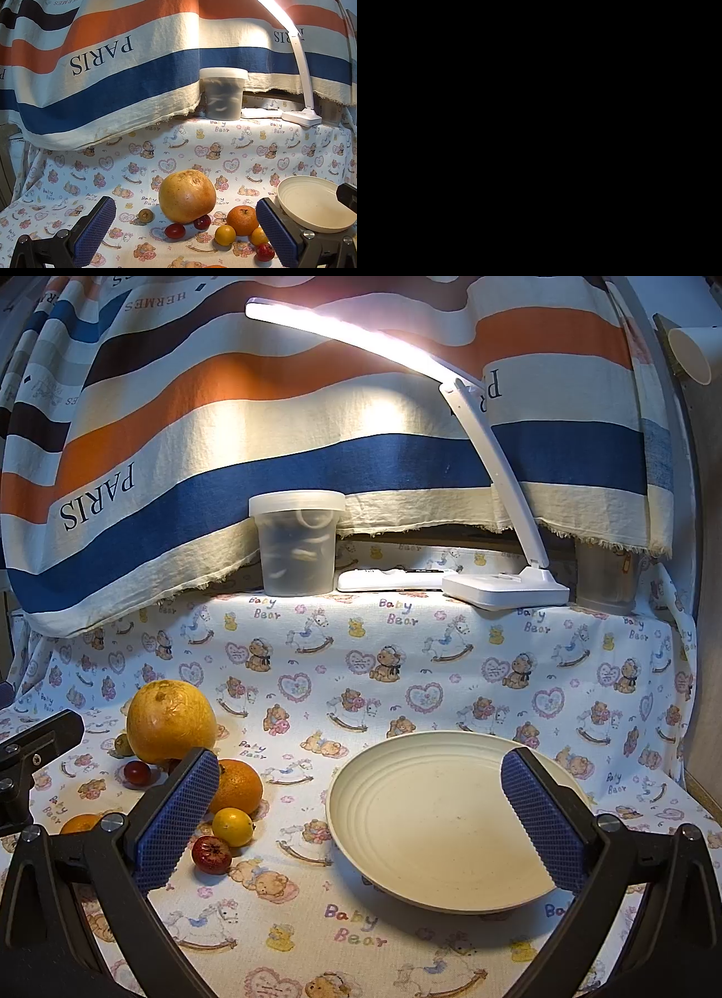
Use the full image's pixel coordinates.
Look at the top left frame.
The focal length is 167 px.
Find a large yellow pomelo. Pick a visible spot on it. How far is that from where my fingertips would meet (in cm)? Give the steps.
Where the fingertips would meet: pixel (184, 193), depth ~ 13.1 cm
Large yellow pomelo: pixel (187, 196), depth ~ 20.8 cm
Forward = object depth - fingertip depth = 20.8 - 13.1 = 7.7 cm
Right of the fingertips ~ 0.4 cm
Down from the fingertips ~ 2.5 cm
Straight-line distance = sqrt(forward**2 + right**2 + down**2) = sqrt(7.7**2 + 0.4**2 + 2.5**2) = 8.1 cm
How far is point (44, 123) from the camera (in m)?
0.229
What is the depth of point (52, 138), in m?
0.232
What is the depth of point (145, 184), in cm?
33.2
